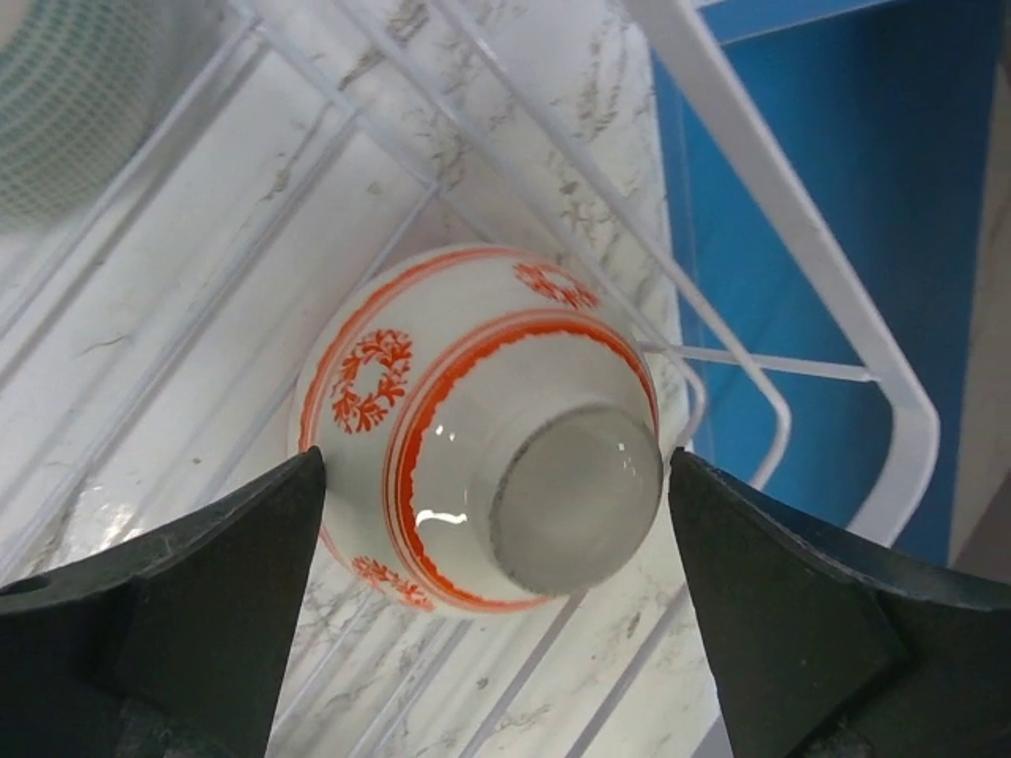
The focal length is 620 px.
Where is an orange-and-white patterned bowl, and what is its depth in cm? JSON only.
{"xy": [476, 401], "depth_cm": 13.0}
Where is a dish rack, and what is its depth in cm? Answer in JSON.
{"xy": [180, 300], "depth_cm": 17.0}
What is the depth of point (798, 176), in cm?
25.0
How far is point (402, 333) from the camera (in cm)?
14.3
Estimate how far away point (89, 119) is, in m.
0.150
